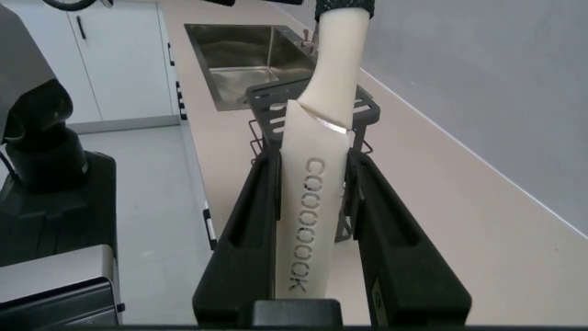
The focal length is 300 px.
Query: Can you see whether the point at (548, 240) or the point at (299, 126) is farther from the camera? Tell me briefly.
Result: The point at (548, 240) is the farther one.
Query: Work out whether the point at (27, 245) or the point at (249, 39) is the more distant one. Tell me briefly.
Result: The more distant is the point at (249, 39).
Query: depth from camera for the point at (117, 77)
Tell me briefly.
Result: Somewhere near 1501 mm.
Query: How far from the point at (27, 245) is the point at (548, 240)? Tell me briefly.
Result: It's about 723 mm.
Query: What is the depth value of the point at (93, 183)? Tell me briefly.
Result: Approximately 452 mm.
